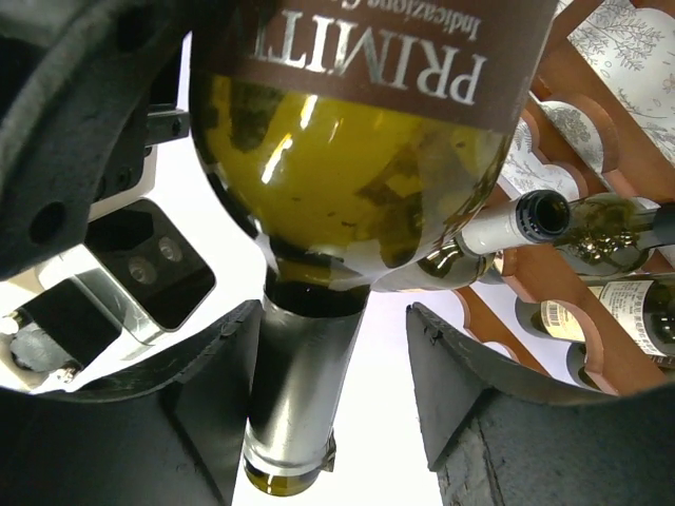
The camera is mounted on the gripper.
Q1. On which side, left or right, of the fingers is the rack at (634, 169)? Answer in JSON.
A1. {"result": "right"}

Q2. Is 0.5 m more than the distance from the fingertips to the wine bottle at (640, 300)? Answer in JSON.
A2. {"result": true}

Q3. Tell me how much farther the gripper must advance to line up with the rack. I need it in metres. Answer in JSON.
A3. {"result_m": 0.155}

